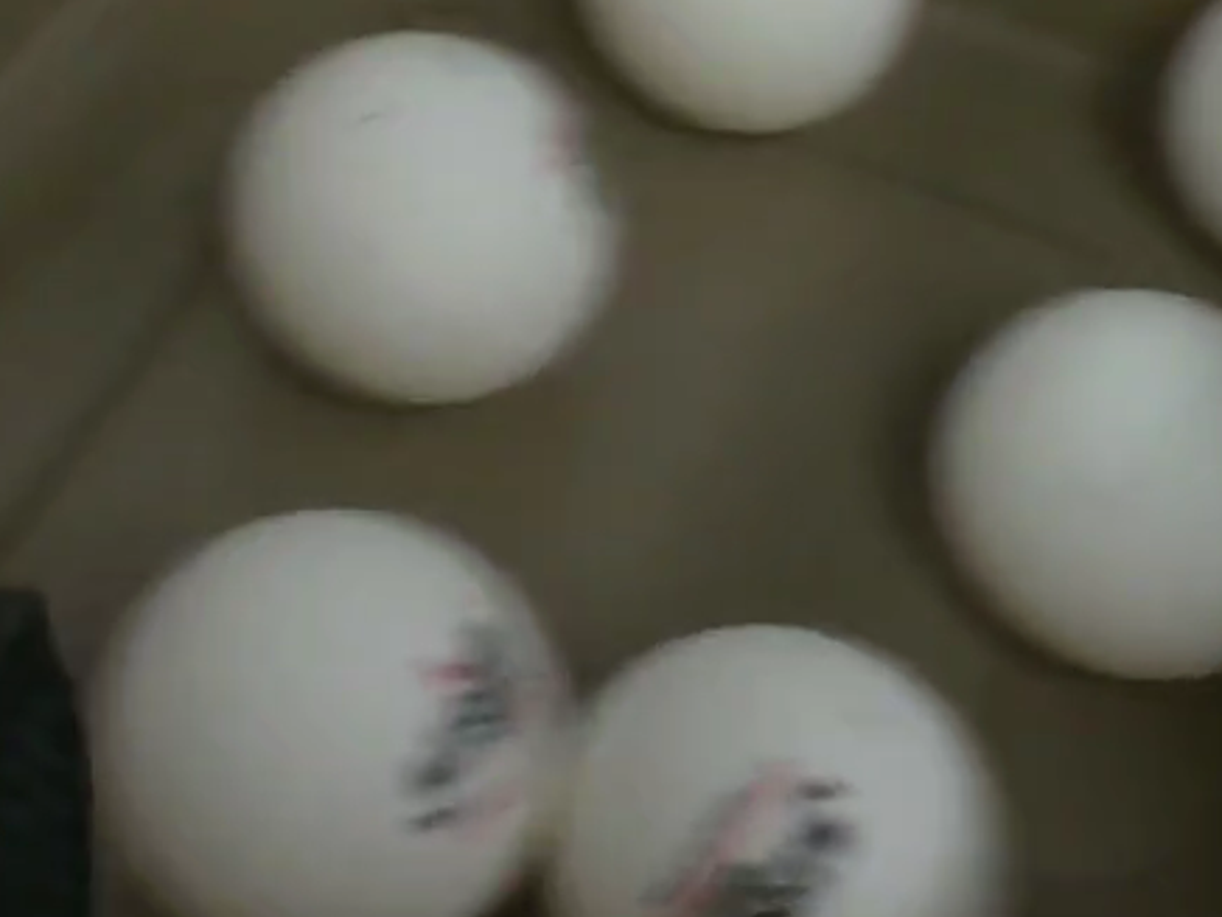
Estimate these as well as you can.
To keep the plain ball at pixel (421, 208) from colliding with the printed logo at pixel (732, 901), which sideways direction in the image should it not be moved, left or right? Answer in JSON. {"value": "right"}
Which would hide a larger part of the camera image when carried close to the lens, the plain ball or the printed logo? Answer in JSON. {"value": "the plain ball"}
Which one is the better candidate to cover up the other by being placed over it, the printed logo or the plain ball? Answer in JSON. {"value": "the plain ball"}
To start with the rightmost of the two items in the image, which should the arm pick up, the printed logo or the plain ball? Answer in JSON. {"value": "the printed logo"}
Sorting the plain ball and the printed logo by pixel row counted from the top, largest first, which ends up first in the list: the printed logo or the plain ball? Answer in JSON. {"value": "the printed logo"}
